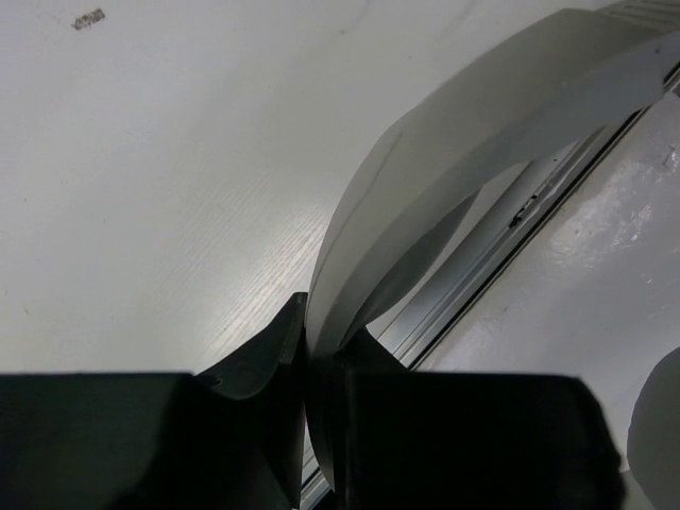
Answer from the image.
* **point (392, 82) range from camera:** 14.1 inches
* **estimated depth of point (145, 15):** 14.5 inches
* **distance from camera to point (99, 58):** 14.8 inches
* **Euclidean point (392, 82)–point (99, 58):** 10.5 inches
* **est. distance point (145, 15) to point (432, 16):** 10.0 inches
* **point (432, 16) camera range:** 13.8 inches
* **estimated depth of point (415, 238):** 3.1 inches
